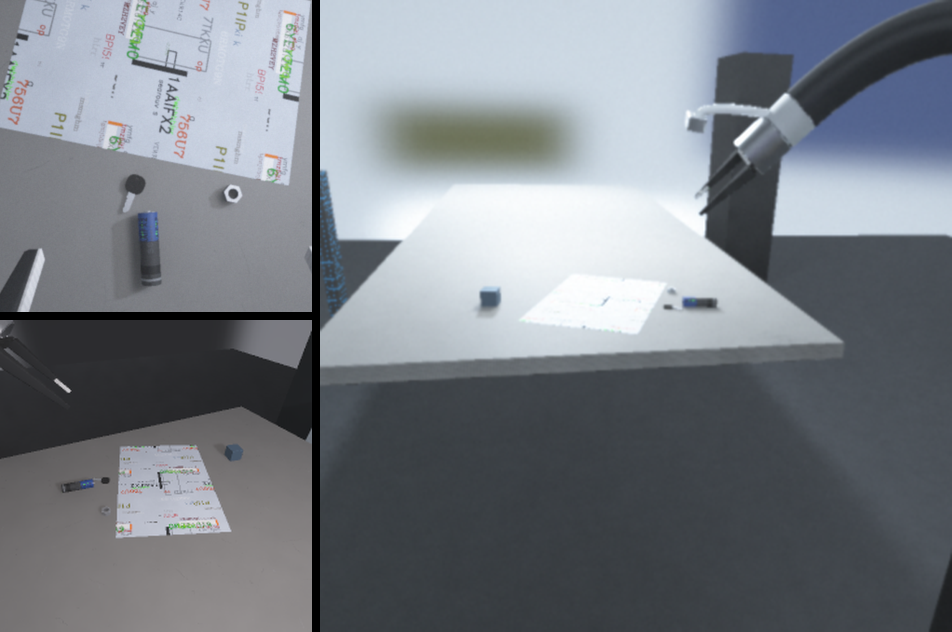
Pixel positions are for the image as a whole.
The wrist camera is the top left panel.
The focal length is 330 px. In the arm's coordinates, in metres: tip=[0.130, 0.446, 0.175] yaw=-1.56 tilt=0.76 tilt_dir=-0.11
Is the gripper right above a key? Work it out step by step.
Key: at (133, 189)
Spot straight below the gripper: (134, 227)
Gap right in the image ≈ -0.002 m
Gap up in the image ≈ 0.036 m
Image right, in the arm's axes = (cos(yaw), sin(yaw)) = (cos(-1.56), sin(-1.56)) = (0.011, -1.000)
Image up, in the arm's axes = (-sin(yaw), cos(yaw)) = (1.000, 0.011)
Move = gap right · image right + gap up · image up = -0.002 · (0.011, -1.000) + 0.036 · (1.000, 0.011) = (0.036, 0.002) m
Target = tip + move = (0.130, 0.446) + (0.036, 0.002) = (0.166, 0.448) m
Length of the move = √(0.036² + 0.002²) = 0.036 m
Lined up (within 0.02 m)? 0.036 ≥ 0.02, so no
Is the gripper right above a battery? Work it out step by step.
Battery: at (149, 249)
Spot straight below the gripper: (134, 227)
Gap right in the image ≈ 0.012 m
Gap up in the image ≈ -0.018 m
Image right, in the arm's axes = (cos(yaw), sin(yaw)) = (cos(-1.56), sin(-1.56)) = (0.011, -1.000)
Image up, in the arm's axes = (-sin(yaw), cos(yaw)) = (1.000, 0.011)
Move = gap right · image right + gap up · image up = 0.012 · (0.011, -1.000) + (-0.018) · (1.000, 0.011) = (-0.018, -0.012) m
Target = tip + move = (0.130, 0.446) + (-0.018, -0.012) = (0.112, 0.434) m
Length of the move = √((-0.018)² + (-0.012)²) = 0.022 m
Lined up (within 0.02 m)? 0.022 ≥ 0.02, so no
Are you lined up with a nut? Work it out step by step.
Nut: at (236, 193)
Spot straight below the gripper: (134, 227)
Gap right in the image ≈ 0.100 m
Gap up in the image ≈ 0.032 m
Image right, in the arm's axes = (cos(yaw), sin(yaw)) = (cos(-1.56), sin(-1.56)) = (0.011, -1.000)
Image up, in the arm's axes = (-sin(yaw), cos(yaw)) = (1.000, 0.011)
Move = gap right · image right + gap up · image up = 0.100 · (0.011, -1.000) + 0.032 · (1.000, 0.011) = (0.033, -0.100) m
Target = tip + move = (0.130, 0.446) + (0.033, -0.100) = (0.163, 0.346) m
Length of the move = √(0.033² + (-0.100)²) = 0.105 m
Lined up (within 0.02 m)? 0.105 ≥ 0.02, so no
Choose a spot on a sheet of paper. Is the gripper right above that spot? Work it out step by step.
Sheet of paper: at (157, 62)
Spot straight below the gripper: (134, 227)
Gap right in the image ≈ 0.024 m
Gap up in the image ≈ 0.167 m
Image right, in the arm's axes = (cos(yaw), sin(yaw)) = (cos(-1.56), sin(-1.56)) = (0.011, -1.000)
Image up, in the arm's axes = (-sin(yaw), cos(yaw)) = (1.000, 0.011)
Move = gap right · image right + gap up · image up = 0.024 · (0.011, -1.000) + 0.167 · (1.000, 0.011) = (0.167, -0.022) m
Target = tip + move = (0.130, 0.446) + (0.167, -0.022) = (0.297, 0.424) m
Length of the move = √(0.167² + (-0.022)²) = 0.168 m
Lined up (within 0.02 m)? 0.168 ≥ 0.02, so no
